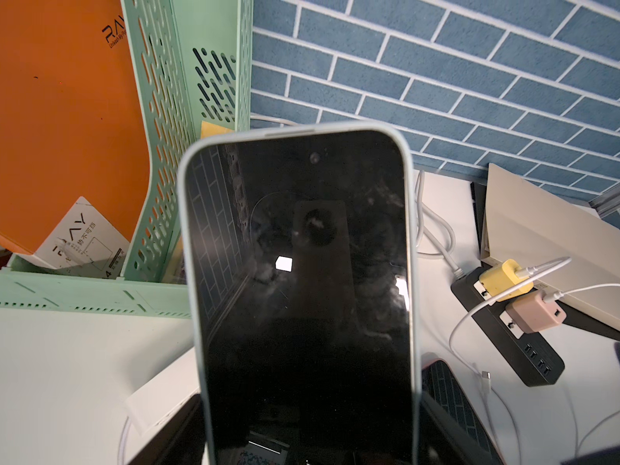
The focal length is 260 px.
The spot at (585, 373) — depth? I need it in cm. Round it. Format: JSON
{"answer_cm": 38}
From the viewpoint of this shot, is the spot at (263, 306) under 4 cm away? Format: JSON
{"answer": false}
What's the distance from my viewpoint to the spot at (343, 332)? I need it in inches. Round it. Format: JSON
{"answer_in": 3}
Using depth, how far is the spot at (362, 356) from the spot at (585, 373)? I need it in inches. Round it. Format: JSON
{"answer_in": 21}
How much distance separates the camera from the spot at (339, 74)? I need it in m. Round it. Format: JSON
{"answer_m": 0.41}
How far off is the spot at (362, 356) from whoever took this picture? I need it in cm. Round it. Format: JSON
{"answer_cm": 8}
